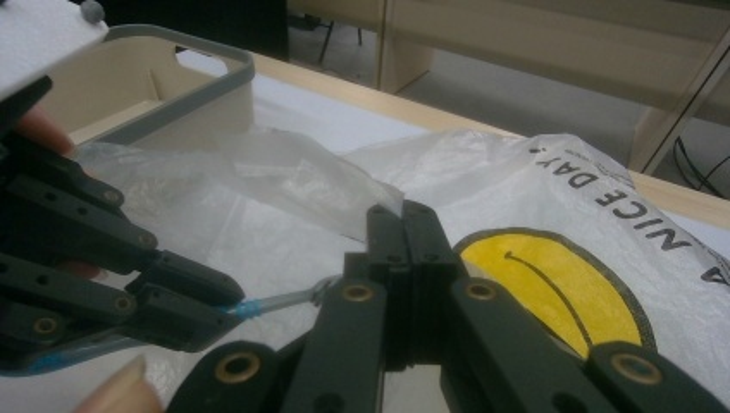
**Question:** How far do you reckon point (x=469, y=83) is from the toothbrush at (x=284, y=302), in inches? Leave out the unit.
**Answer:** 90.7

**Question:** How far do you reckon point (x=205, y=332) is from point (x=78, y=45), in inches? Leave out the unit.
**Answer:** 4.3

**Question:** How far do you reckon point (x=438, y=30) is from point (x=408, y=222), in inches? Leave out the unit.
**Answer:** 67.6

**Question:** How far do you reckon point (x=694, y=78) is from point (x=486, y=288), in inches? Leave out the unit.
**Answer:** 65.3

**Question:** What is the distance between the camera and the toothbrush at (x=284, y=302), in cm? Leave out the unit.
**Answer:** 17.4

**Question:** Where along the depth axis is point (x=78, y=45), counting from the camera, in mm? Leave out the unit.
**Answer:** 105

